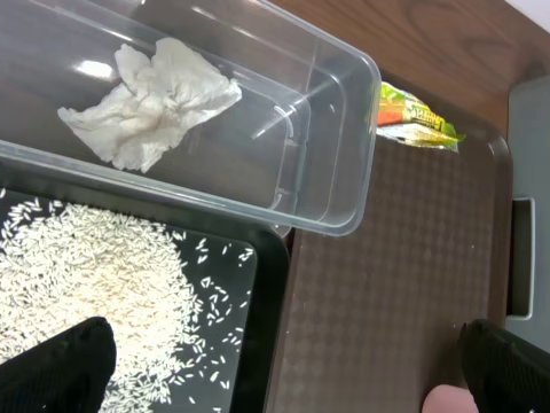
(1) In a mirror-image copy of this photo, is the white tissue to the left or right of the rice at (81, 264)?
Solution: left
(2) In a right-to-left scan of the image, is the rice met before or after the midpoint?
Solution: after
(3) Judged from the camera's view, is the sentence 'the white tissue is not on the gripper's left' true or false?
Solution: false
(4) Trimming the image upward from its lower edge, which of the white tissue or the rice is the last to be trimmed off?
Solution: the white tissue
